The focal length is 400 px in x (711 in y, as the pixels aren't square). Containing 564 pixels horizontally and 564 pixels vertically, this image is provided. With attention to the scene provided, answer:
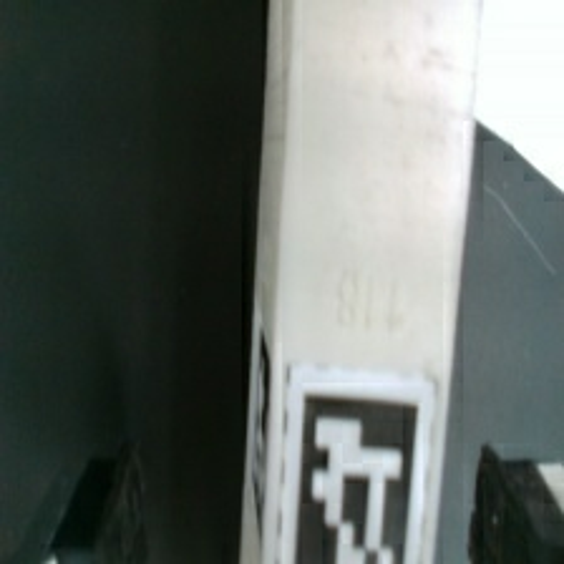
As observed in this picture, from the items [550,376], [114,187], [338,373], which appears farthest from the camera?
[550,376]

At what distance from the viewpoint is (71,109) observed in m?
0.080

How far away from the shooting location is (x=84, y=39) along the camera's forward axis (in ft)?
0.259

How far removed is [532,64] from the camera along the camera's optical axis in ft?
0.314

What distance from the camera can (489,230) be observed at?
9.8 centimetres

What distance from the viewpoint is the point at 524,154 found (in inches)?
3.84

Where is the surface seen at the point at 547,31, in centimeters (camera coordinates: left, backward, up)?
(-6.3, -9.5, 3.3)

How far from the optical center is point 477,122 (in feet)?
0.310

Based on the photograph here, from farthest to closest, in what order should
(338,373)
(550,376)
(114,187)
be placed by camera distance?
(550,376)
(114,187)
(338,373)

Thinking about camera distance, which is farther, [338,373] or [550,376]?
[550,376]

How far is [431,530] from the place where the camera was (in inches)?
2.69

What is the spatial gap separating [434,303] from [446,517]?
2.15 inches

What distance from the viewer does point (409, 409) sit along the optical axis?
6.5 cm

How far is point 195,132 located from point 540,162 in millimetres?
83

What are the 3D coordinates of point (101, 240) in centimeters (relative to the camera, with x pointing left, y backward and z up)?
(3.8, -8.3, 0.4)

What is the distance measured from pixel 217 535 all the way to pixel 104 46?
0.065 meters

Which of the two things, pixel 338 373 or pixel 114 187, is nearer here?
pixel 338 373

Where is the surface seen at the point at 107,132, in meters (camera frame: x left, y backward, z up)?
(0.036, -0.081, 0.017)

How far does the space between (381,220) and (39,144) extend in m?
0.067

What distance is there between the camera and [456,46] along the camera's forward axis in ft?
0.197

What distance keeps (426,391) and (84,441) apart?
7.1 cm

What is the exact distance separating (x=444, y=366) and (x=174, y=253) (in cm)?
5.5

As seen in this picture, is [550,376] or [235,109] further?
[550,376]
